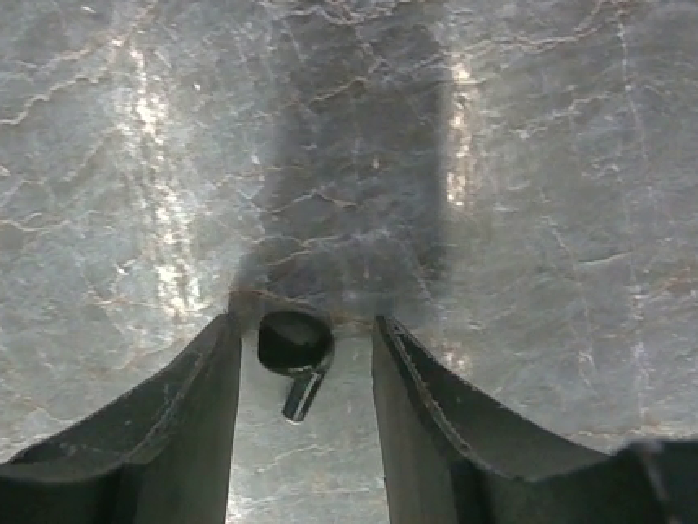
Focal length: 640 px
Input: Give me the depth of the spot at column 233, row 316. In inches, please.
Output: 5.8 inches
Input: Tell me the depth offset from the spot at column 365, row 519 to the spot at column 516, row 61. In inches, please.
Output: -1.9 inches
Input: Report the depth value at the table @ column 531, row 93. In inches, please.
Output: 5.2 inches
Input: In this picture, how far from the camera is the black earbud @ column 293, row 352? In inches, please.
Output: 5.9 inches
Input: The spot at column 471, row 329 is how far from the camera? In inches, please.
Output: 6.0 inches
